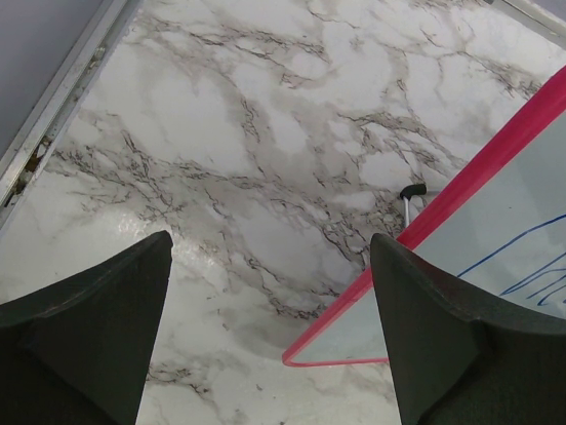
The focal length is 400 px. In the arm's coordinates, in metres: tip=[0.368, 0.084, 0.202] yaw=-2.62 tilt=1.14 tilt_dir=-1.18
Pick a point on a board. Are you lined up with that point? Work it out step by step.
Board: at (518, 227)
Spot straight below the gripper: (215, 271)
Gap right in the picture ≈ 0.080 m
Gap up in the picture ≈ 0.003 m
Picture right, in the arm's axes = (cos(yaw), sin(yaw)) = (cos(-2.62), sin(-2.62)) = (-0.867, -0.498)
Picture up, in the arm's axes = (-sin(yaw), cos(yaw)) = (0.498, -0.867)
Move = gap right * picture right + gap up * picture up = 0.080 * (-0.867, -0.498) + 0.003 * (0.498, -0.867) = (-0.068, -0.042) m
Target = tip + move = (0.368, 0.084) + (-0.068, -0.042) = (0.300, 0.042) m
Length of the move = sqrt((-0.068)^2 + (-0.042)^2) = 0.080 m
Lined up (within 0.02 m)? 0.080 >= 0.02, so no
